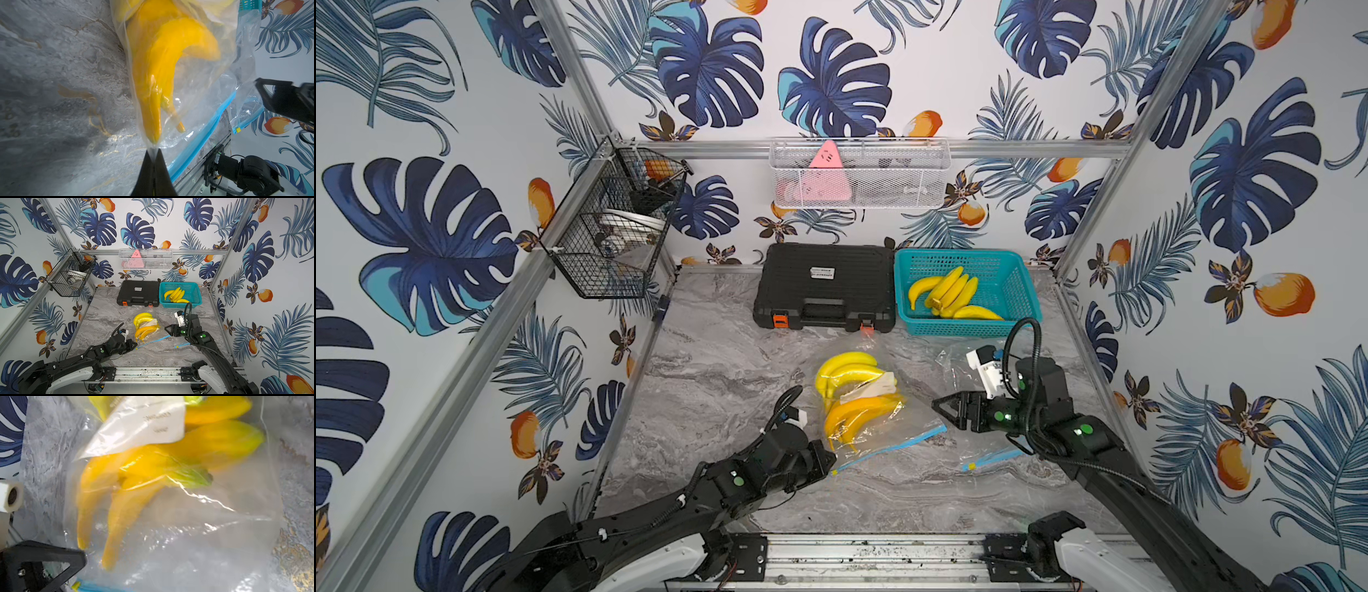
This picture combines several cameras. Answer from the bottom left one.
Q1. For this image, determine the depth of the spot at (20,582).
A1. 30.8 centimetres

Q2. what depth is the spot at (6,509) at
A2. 31.8 centimetres

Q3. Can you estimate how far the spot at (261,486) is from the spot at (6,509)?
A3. 27.1 centimetres

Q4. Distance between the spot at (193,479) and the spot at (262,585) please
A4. 9.6 centimetres

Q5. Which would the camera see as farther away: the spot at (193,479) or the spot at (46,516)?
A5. The spot at (46,516)

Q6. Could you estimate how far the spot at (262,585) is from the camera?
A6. 21.3 centimetres

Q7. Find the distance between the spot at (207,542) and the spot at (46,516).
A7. 39.3 centimetres

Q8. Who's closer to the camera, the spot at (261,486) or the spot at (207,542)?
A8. The spot at (261,486)

